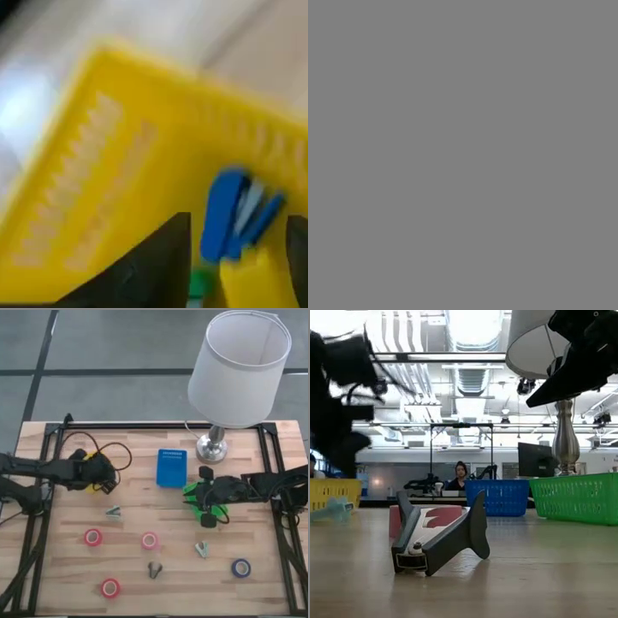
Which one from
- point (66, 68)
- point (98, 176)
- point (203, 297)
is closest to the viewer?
point (203, 297)

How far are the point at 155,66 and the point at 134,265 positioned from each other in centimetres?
8.3

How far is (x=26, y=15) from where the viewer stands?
262 millimetres

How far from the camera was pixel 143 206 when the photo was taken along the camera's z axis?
0.179 metres

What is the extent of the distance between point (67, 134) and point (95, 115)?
0.046ft

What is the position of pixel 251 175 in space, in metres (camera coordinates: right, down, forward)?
(0.042, 0.009, 0.151)

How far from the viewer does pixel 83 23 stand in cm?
23.5

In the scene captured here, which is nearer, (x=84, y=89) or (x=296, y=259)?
(x=296, y=259)

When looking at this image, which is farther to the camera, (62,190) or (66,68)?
(66,68)

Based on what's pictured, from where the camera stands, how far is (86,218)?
179 mm

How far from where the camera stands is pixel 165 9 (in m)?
0.209

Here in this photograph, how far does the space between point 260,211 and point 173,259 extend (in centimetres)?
7.6

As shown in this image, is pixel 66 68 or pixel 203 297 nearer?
pixel 203 297

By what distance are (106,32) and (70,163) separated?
0.098 metres

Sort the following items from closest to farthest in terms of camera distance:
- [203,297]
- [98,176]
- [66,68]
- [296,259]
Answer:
[296,259], [203,297], [98,176], [66,68]

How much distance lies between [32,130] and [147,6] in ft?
0.331

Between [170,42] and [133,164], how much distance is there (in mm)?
71

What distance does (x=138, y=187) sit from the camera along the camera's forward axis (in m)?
0.182

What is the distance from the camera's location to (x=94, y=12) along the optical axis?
23.3 centimetres

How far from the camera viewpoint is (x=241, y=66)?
0.178 metres

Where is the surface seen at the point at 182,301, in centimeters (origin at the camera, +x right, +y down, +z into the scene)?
(0.7, 3.7, 8.8)

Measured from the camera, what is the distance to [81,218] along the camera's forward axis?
0.178 metres

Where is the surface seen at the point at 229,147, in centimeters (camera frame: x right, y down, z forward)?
(3.5, -0.3, 16.3)
